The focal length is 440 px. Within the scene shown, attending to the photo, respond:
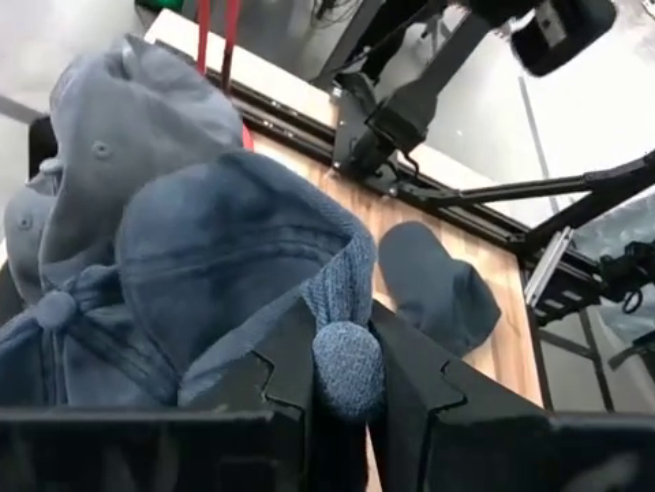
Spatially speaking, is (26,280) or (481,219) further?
(481,219)

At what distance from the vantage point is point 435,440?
2.43 inches

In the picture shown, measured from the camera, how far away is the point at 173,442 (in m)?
0.03

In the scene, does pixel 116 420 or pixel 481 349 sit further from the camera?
pixel 481 349

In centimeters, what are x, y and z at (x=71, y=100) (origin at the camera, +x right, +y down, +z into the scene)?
(-12.4, -7.0, 20.6)

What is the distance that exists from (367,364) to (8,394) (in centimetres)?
17.4

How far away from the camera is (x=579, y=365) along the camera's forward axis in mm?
2302

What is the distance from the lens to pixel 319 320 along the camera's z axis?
0.303ft

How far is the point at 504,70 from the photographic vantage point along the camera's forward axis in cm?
371.3

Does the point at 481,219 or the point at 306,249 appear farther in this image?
the point at 481,219

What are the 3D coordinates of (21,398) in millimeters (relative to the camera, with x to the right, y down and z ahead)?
(-130, 64, 177)

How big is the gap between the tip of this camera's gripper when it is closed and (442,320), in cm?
52.8

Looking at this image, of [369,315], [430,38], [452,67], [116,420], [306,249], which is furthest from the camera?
[430,38]

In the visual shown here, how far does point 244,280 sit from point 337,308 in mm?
66

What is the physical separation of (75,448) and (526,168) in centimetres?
330.4

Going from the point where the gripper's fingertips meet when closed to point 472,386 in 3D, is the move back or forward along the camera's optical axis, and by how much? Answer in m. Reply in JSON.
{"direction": "back", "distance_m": 0.044}

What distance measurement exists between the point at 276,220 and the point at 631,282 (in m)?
0.99

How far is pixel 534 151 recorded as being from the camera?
3191mm

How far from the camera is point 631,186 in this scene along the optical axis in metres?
0.71

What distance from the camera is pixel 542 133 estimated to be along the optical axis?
3.40 m

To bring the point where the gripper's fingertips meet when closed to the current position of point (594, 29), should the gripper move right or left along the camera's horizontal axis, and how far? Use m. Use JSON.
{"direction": "right", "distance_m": 0.156}

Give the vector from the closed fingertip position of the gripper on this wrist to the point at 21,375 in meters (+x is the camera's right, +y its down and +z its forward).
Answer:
(-0.132, 0.034, 0.066)

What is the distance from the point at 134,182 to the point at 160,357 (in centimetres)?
9.3

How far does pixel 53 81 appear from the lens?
1.56 metres

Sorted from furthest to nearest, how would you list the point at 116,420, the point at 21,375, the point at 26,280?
the point at 26,280
the point at 21,375
the point at 116,420

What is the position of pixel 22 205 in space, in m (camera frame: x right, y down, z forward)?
(-0.174, -0.023, 0.241)

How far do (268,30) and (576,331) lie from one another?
2.27 m
